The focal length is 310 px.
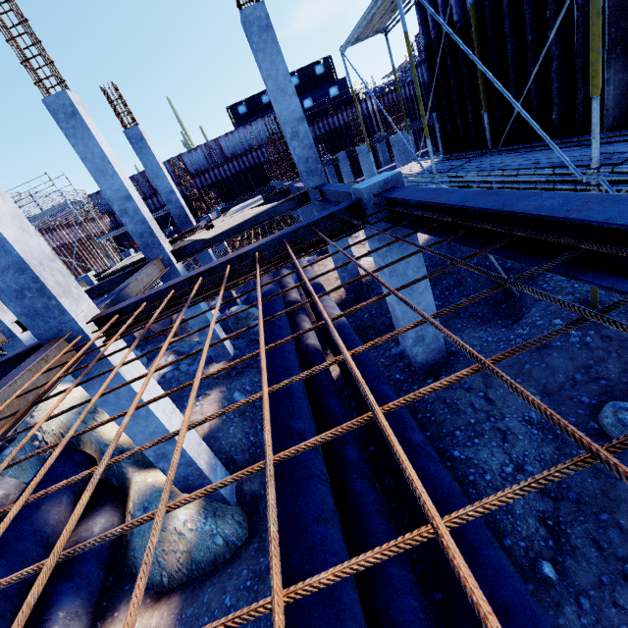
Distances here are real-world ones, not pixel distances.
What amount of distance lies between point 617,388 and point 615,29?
521 centimetres

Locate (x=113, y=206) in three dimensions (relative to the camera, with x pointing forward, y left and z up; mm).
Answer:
(8273, 5287, 2831)

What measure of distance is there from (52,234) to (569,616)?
2887 cm

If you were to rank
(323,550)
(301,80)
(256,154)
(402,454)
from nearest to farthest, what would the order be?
(402,454) < (323,550) < (256,154) < (301,80)

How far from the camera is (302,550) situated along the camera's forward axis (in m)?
2.72

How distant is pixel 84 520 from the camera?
571cm

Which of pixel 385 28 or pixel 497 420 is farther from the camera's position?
pixel 385 28

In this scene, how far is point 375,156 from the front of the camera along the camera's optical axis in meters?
32.2

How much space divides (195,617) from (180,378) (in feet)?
24.3

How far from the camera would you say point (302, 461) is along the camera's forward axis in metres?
3.57

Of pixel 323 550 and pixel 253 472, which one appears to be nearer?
pixel 253 472

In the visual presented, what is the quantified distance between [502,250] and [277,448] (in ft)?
10.5

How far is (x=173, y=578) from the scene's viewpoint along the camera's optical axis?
5.43 meters

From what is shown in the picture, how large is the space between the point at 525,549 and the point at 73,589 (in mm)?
6351

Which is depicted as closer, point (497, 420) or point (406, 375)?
point (497, 420)

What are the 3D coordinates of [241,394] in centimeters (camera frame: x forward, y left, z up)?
(960, 221, -248)

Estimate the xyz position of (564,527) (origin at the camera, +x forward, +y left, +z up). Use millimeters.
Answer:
(3391, -2707, -2305)

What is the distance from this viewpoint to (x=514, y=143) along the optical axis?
7.33m

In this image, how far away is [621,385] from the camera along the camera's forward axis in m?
4.16

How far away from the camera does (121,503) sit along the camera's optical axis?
20.4 ft

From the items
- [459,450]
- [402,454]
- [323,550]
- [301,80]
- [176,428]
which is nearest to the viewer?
[402,454]

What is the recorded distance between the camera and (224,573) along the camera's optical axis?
518 centimetres

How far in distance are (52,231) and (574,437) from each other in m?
28.6
